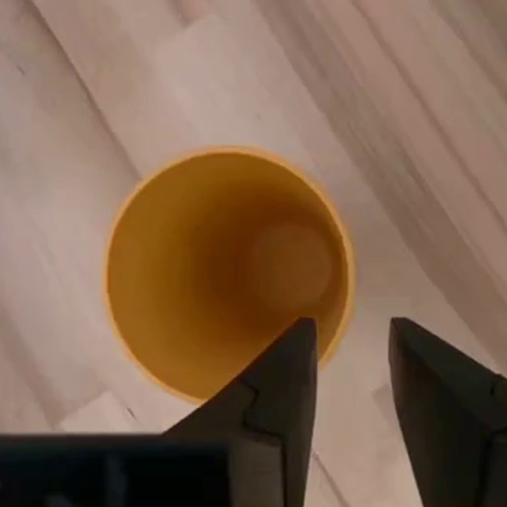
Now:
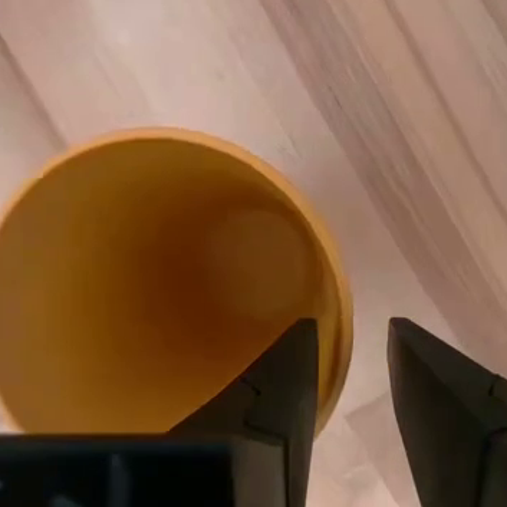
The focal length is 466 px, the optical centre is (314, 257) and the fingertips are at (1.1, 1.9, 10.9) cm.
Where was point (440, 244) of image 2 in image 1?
[446, 248]
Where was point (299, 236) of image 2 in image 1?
[326, 244]
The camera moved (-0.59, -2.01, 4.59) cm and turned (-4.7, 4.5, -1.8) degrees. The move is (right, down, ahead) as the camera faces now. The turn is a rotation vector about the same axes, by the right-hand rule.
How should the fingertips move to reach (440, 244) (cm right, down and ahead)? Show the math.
Same point in image 1: (446, 248)
Lens distortion: small
Corrected for the turn = (446, 248) rotated by (4.7, -4.5, 1.8) degrees = (409, 214)
Parallax in x = 409 - 440 = -31 px
Pixels from centre = 409 - 314 = 95 px
Depth = (focal length × move right - pixels from centre × move ahead) / parallax = (466 × (-0.59) - 95 × 4.59) / (-31) = (-274.94 - 436.05) / (-31) = -710.99 / (-31) = 22.9 cm
Right of the camera = (x - centre x) × depth / focal length = (440 - 314) × 22.9 / 466 = 6.2 cm
Down from the camera = (y - centre y) × depth / focal length = (244 - 257) × 22.9 / 466 = -0.6 cm
Offset = (right, down, depth) - fingertips = (6.2, -0.6, 22.9) - (1.1, 1.9, 10.9) = (5.1, -2.5, 12.0) cm
Would closing now pinch that exact spot? no
